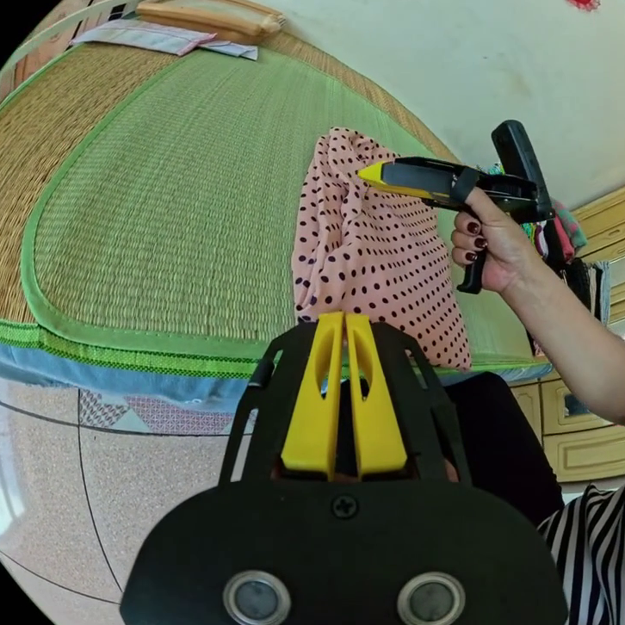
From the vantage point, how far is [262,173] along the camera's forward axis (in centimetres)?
31.2

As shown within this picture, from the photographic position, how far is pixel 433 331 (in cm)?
32.4

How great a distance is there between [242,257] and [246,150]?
194 millimetres

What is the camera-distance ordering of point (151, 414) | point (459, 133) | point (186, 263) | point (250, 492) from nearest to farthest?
point (250, 492) < point (186, 263) < point (151, 414) < point (459, 133)

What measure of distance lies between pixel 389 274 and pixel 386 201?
0.174 meters

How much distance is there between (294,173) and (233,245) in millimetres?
179

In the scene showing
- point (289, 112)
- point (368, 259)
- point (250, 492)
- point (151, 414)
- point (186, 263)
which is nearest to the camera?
point (250, 492)

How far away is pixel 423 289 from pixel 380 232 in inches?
4.34

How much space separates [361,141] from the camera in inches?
15.23

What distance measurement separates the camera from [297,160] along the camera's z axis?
1.180 ft

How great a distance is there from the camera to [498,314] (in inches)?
24.82

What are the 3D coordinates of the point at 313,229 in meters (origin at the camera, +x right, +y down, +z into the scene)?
(0.000, -0.104, 0.294)

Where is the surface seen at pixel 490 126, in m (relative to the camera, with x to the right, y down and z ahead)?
(0.932, -1.049, 0.860)

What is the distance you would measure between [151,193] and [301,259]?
19.2 cm

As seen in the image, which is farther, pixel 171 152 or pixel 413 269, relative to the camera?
pixel 413 269

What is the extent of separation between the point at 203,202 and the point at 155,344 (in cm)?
16.6

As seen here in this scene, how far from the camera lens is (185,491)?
645 mm

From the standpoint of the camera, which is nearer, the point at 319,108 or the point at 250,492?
the point at 250,492

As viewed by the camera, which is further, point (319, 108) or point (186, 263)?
point (319, 108)

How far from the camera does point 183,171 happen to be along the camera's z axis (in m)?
0.250

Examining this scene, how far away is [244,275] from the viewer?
25.1 cm

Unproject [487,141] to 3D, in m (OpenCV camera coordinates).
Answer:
(0.975, -1.020, 0.957)

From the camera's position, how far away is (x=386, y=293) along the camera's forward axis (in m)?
0.300
